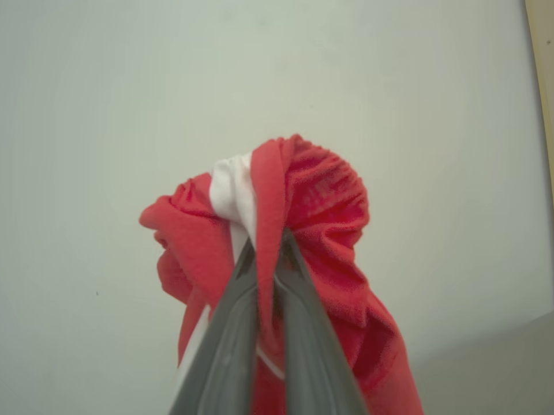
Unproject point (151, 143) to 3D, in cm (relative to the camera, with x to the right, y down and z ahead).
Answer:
(-22.5, -11.5, 52.2)

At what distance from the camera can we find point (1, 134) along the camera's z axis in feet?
1.477

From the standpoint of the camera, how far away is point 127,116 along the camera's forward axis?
51.3 centimetres

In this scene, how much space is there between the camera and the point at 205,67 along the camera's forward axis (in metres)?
0.538

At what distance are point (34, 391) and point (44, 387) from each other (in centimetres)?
1.5

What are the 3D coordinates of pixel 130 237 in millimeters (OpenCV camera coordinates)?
(-260, 54, 503)

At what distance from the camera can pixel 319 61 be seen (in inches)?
22.75

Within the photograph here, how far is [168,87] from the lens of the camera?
0.532 metres

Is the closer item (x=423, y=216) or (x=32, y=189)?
(x=32, y=189)

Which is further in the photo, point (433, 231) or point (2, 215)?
point (433, 231)

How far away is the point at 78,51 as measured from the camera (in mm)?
490

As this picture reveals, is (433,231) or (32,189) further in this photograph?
(433,231)

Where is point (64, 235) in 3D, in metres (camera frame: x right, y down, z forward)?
(-0.356, 0.047, 0.471)

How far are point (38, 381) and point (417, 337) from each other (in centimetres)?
73.8

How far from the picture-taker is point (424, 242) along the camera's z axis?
621mm

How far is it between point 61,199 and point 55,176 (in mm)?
38

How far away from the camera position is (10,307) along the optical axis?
0.438 meters

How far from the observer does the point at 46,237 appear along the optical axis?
0.462 meters

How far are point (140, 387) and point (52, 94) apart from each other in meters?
0.529

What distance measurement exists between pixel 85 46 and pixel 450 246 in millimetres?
829

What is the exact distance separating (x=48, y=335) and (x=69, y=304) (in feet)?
0.194
